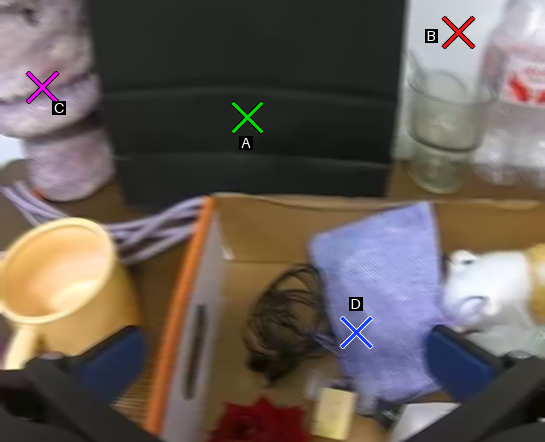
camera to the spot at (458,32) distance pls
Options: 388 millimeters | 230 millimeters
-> 388 millimeters
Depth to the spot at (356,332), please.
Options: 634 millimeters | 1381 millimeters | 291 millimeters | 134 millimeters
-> 291 millimeters
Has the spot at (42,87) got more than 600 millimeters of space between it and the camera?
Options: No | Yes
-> No
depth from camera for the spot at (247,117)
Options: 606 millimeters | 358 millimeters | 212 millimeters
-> 358 millimeters
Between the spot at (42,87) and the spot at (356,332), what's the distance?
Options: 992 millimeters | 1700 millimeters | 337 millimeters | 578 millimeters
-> 337 millimeters
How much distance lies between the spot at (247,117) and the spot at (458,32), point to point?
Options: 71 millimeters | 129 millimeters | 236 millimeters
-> 236 millimeters
